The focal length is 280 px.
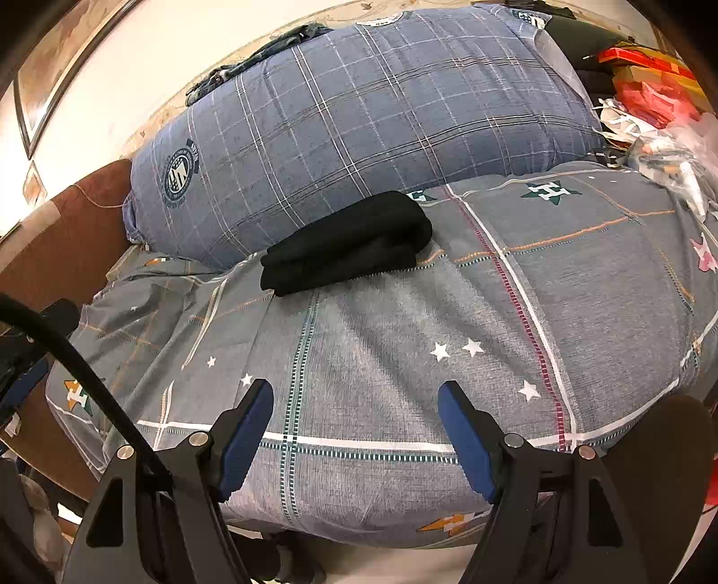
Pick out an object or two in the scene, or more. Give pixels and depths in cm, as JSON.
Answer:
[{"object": "grey patterned bed sheet", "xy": [382, 324], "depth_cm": 27.3}, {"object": "blue plaid pillow", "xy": [359, 112], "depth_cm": 45.3}]

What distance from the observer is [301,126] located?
0.47 m

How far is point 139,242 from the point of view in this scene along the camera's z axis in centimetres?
63.1

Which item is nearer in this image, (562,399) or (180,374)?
(562,399)

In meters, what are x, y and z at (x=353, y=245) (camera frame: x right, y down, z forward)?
(-0.002, -0.071, 0.306)

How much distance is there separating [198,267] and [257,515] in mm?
586

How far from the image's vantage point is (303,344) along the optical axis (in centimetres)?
29.6

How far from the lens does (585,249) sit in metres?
0.22

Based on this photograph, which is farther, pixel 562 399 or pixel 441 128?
pixel 441 128

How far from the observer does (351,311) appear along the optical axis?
0.30m

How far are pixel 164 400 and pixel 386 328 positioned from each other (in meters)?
0.35

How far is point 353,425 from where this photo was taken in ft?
0.71

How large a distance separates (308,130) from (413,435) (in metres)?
0.56

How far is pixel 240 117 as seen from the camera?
47.3 centimetres

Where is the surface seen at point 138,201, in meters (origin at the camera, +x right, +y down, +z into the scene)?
(-0.615, -0.306, 0.563)

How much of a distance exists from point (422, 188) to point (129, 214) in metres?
0.84

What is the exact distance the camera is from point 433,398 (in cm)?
20.5
